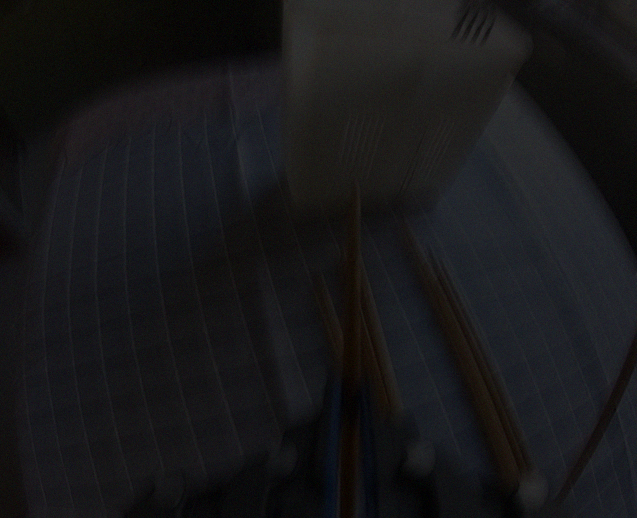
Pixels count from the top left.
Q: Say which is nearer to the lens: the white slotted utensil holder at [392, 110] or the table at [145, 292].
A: It's the white slotted utensil holder.
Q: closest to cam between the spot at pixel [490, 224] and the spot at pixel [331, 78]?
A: The spot at pixel [331, 78] is in front.
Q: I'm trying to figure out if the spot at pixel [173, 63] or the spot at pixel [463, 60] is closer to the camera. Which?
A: Going with the spot at pixel [463, 60].
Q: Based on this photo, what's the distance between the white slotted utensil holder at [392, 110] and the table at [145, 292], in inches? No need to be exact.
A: Just about 8 in.
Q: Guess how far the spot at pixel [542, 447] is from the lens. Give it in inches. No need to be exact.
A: It's 8 in away.
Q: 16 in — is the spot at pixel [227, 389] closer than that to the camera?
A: yep
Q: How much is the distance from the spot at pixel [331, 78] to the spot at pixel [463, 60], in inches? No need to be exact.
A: The distance is about 3 in.
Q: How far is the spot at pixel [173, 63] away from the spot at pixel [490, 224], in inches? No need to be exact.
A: approx 69 in
